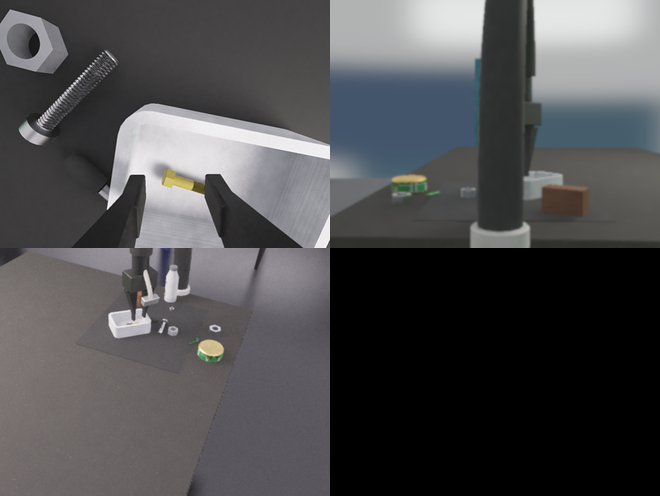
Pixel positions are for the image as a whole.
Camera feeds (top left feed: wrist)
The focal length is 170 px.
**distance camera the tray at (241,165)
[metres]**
The tray at (241,165) appears at a camera distance of 0.136 metres.

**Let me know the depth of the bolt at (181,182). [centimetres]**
The bolt at (181,182) has a depth from the camera of 12.9 centimetres.

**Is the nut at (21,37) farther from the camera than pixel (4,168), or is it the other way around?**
Between pixel (4,168) and the nut at (21,37), the one that lies farther from the camera is pixel (4,168).

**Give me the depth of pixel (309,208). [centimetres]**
Measured from the camera, pixel (309,208) is 11.0 centimetres away.

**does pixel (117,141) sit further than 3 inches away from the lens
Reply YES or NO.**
YES

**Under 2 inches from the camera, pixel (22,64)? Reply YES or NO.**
NO

